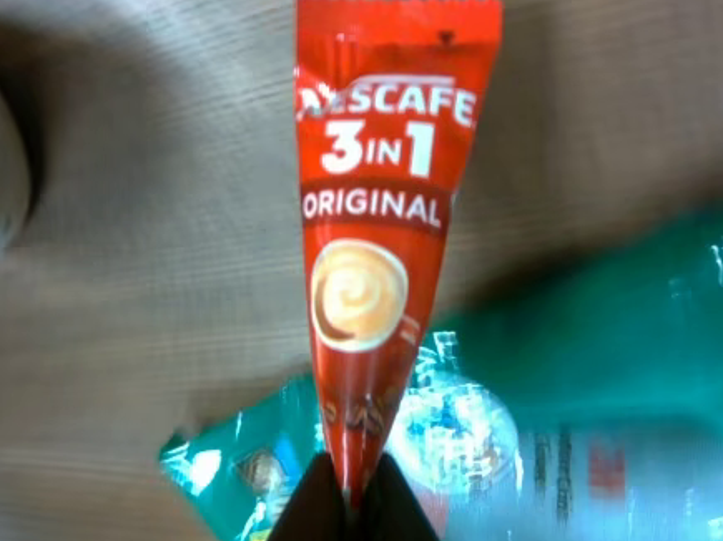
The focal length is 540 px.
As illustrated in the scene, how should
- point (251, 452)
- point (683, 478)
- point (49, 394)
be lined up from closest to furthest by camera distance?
point (683, 478), point (251, 452), point (49, 394)

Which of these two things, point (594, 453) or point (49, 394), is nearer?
point (594, 453)

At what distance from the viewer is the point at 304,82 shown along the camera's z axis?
0.086 meters

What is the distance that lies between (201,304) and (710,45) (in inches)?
5.02

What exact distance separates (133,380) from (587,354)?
13.2 centimetres

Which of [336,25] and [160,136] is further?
[160,136]

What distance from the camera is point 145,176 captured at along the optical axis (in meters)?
0.137

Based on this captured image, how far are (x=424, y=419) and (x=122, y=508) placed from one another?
135mm

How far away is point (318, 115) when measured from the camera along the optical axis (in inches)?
3.37

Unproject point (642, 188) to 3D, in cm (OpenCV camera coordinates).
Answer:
(5.6, -1.6, 10.7)

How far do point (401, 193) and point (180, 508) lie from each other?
158mm

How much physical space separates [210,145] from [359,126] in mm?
57

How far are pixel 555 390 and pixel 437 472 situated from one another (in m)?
0.036

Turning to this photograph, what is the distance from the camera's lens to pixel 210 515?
15.8 cm

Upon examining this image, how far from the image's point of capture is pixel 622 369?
0.111 metres

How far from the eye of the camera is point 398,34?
8.4 centimetres

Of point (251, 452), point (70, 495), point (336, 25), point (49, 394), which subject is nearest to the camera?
point (336, 25)

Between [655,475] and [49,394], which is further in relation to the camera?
[49,394]

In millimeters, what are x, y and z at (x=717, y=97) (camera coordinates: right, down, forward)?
(64, -31, 98)

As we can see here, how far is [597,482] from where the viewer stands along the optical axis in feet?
0.396

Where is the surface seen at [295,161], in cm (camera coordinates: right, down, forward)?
(-1.5, -2.5, 12.4)

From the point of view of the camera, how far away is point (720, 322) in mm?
103

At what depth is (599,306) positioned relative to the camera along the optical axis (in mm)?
110
